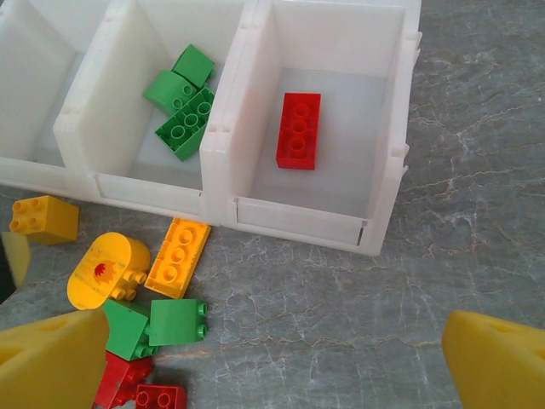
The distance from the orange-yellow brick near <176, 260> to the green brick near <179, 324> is 2.1 inches.
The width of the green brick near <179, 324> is 1.6 inches.
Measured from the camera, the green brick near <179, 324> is 9.6 inches away.
